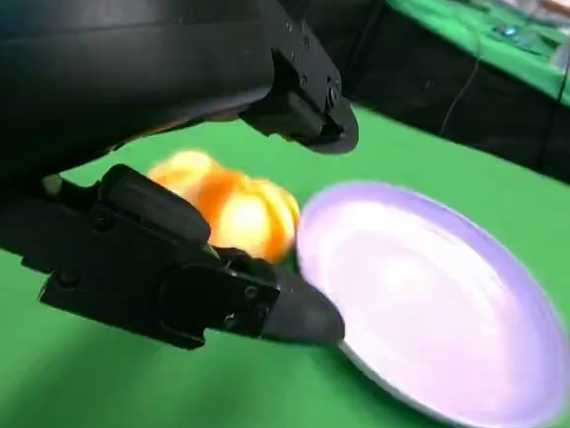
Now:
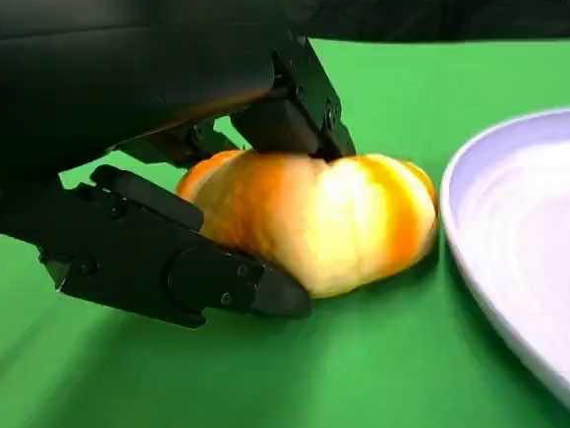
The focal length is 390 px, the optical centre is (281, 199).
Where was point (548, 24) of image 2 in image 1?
[409, 99]
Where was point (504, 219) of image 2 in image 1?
[326, 241]
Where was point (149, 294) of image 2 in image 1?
on the gripper
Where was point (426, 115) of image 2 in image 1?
[304, 158]
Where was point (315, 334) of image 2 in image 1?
hidden
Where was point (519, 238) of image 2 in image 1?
[330, 252]
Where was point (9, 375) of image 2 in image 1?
[14, 274]
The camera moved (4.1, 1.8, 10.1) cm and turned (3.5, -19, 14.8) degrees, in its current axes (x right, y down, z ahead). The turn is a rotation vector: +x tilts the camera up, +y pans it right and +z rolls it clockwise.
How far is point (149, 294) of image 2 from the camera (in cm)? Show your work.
Same point in image 1: it moves with the camera, so can't triangulate
Depth by eye ≈ 8.8 cm
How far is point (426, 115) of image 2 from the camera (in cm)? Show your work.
Same point in image 1: (304, 158)
Lens distortion: small
With the camera's turn undone = (304, 158) rotated by (-3.5, 19, -14.8) degrees = (430, 157)
Shift in y = 157 - 115 = 42 px
Pixels from centre = 157 - 199 = -42 px
Depth = (focal length × move down - pixels from centre × move ahead) / shift = (390 × 1.8 - (-42) × 10.1) / 42 = (702 - (-424.2)) / 42 = 1126.2 / 42 = 26.8 cm
